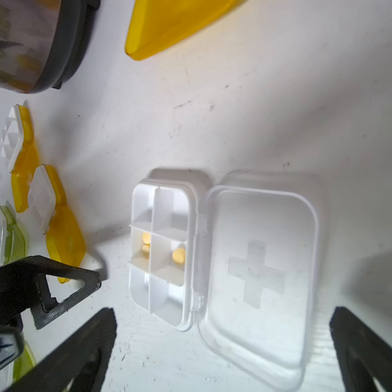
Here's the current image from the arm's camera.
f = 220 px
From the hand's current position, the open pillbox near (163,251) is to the left.
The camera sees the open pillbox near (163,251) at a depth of 6.8 inches.
